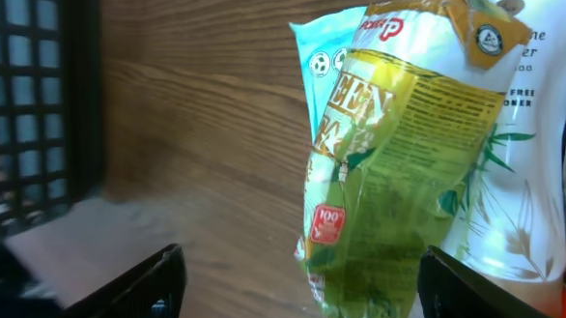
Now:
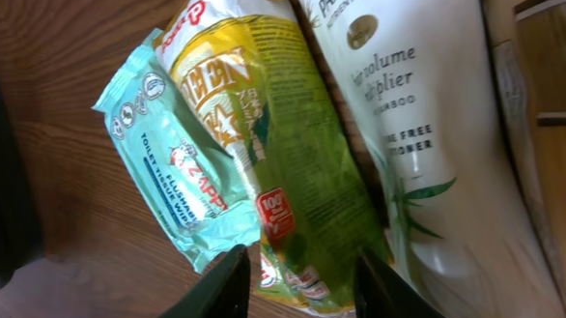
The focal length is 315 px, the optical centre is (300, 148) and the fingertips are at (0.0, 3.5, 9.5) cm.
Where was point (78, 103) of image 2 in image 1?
[193, 48]
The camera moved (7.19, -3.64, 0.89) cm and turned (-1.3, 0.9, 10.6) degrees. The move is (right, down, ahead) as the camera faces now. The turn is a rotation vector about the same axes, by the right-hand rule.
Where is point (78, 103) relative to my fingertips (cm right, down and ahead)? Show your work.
Match in image 1: (193, 48)
Lens distortion: small
Corrected for the turn = (193, 48) rotated by (1.3, -0.9, -10.6) degrees = (169, 62)
Shift in x = 169 - 78 = 91 px
Pixels from centre = 169 - 300 = -131 px
Depth = (focal length × move right - pixels from centre × move ahead) / shift = (315 × 7.19 - (-131) × 0.89) / 91 = (2264.85 - (-116.59)) / 91 = 2381.44 / 91 = 26.2 cm
Right of the camera ≈ -18.7 cm
Down from the camera ≈ -3.8 cm
Offset = (right, down, depth) - fingertips = (-18.7, -3.8, 26.2) - (0.0, 3.5, 9.5) = (-18.7, -7.3, 16.7) cm
Between the fingers? no
